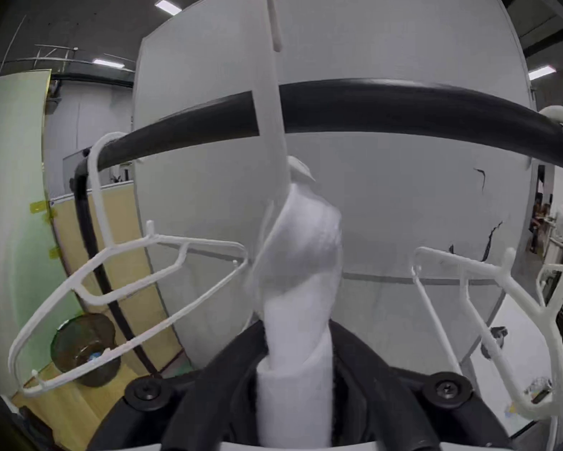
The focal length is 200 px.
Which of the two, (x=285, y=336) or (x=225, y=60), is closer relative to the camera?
(x=285, y=336)

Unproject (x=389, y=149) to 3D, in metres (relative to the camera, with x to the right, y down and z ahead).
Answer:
(0.170, -0.120, 0.278)

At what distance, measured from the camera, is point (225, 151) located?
43.3 centimetres

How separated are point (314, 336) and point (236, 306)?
0.566 metres

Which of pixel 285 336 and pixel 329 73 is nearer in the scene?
pixel 285 336

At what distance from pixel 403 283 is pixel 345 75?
0.391 meters

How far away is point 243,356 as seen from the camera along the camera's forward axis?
67 mm

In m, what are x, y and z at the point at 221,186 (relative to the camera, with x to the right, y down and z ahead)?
(-0.141, -0.090, 0.463)

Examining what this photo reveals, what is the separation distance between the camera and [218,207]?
484mm

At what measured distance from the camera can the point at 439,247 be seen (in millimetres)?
285

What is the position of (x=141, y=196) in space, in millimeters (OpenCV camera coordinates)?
(-521, -100, 643)

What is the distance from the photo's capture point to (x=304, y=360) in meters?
0.068

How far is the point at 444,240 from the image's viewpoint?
0.916ft

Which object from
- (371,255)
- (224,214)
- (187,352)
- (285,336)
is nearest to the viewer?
(285,336)

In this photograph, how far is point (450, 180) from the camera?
0.817 ft

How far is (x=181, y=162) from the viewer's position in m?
0.502

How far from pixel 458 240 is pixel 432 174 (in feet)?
0.424

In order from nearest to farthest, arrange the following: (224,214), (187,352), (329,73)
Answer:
(329,73), (224,214), (187,352)

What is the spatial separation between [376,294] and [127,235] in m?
0.905

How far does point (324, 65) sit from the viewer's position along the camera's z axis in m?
0.272

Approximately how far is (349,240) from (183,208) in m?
0.455

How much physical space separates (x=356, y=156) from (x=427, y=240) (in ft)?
0.636

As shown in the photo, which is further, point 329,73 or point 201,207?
point 201,207
